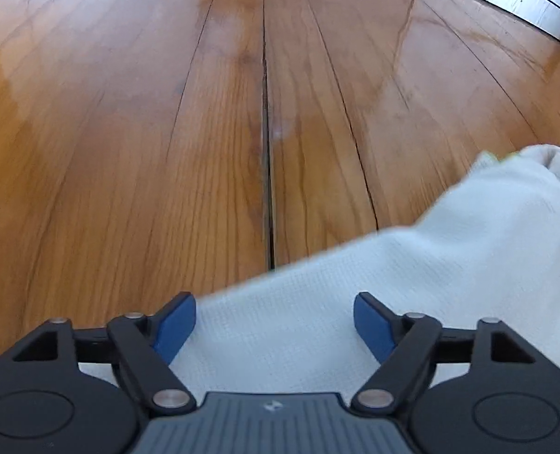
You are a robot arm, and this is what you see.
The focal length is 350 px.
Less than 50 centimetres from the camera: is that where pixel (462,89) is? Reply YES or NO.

YES

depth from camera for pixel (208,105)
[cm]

The estimated depth of pixel (208,105) from the camera is 23.4 centimetres.

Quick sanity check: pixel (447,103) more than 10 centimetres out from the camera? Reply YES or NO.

YES

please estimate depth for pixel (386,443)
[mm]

The depth of pixel (386,443) is 47 millimetres.

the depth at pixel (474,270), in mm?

The camera sees pixel (474,270) at a depth of 145 millimetres.

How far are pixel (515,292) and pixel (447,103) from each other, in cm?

The real-world distance between pixel (515,292) and pixel (447,103) is approximately 23.6 centimetres.

